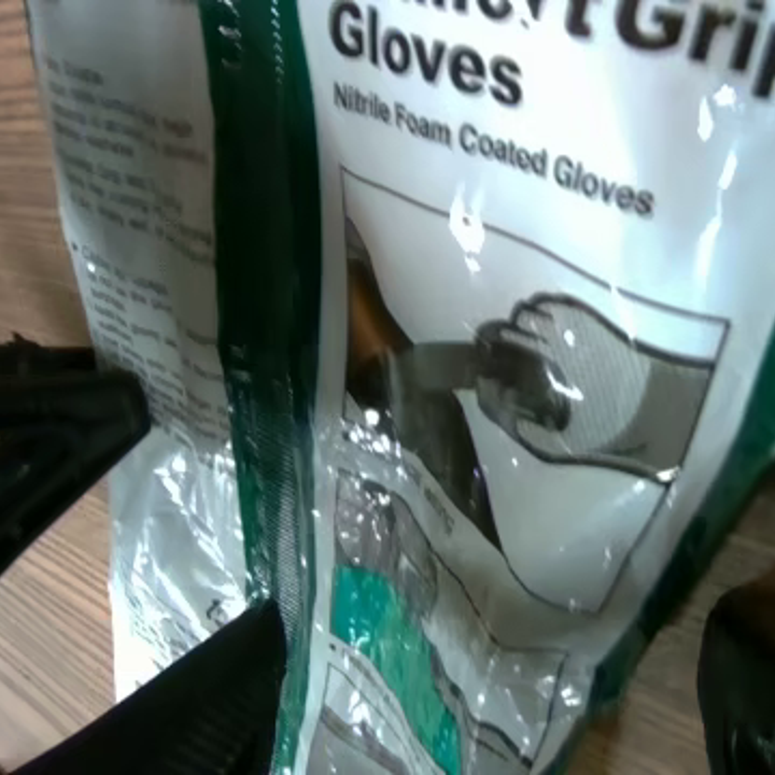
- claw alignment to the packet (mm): 1 left; 55 up
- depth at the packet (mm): 73
